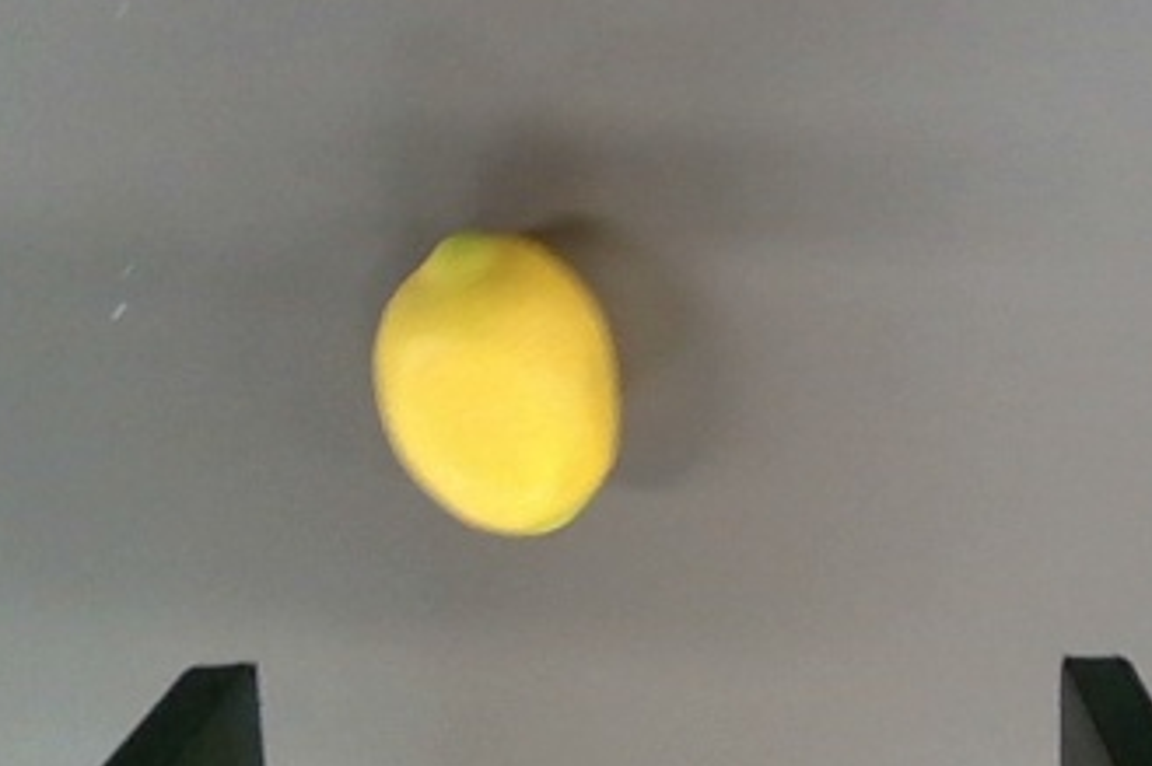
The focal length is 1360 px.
Edge to edge, the lemon at (498, 358) spans 0.07 m.
Seen from the camera, the lemon at (498, 358) lies at a depth of 0.37 m.
